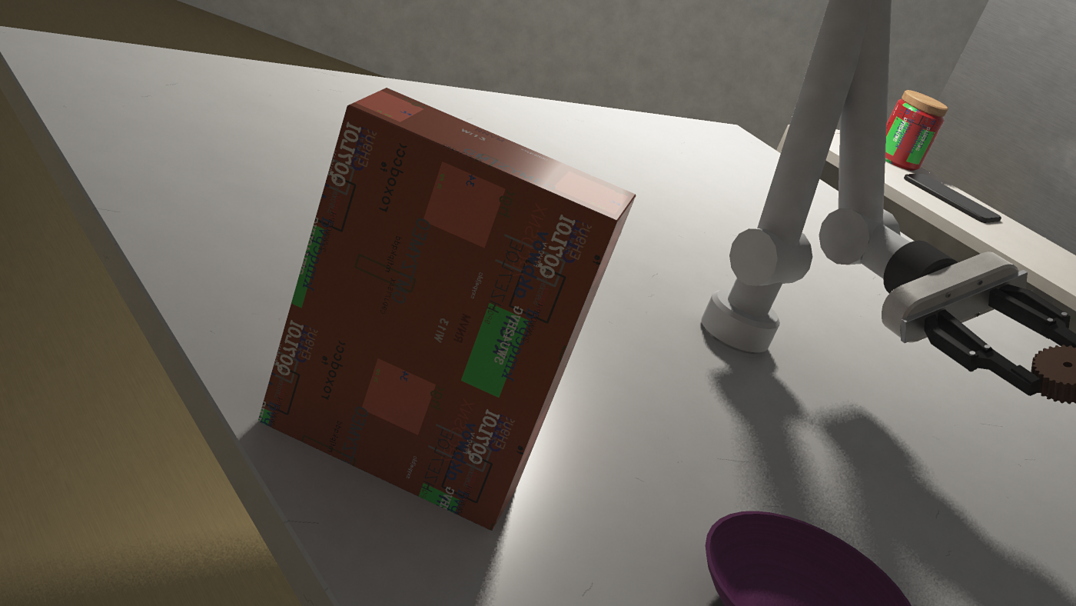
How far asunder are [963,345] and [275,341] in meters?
0.553

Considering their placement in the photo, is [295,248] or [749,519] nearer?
[749,519]

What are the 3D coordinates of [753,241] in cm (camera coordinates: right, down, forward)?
(20.2, -5.8, 109.5)

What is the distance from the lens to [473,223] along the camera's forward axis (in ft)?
2.210

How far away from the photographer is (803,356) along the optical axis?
1169mm

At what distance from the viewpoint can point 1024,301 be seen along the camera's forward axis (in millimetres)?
1009

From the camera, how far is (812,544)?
2.669ft

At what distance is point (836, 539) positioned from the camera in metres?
0.812

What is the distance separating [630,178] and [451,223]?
2.752ft

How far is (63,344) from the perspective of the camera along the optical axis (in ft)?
6.511

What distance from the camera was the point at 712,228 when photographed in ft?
4.681

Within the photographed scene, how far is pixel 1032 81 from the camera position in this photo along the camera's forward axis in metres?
2.180

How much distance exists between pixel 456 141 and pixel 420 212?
0.152 feet

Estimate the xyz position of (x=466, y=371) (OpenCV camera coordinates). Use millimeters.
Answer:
(-44, 42, 708)

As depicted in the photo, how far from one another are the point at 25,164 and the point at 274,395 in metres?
2.025

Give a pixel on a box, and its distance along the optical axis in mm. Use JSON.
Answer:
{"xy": [439, 302], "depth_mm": 697}

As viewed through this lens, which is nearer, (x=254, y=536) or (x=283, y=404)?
(x=283, y=404)

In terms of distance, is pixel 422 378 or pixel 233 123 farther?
pixel 233 123
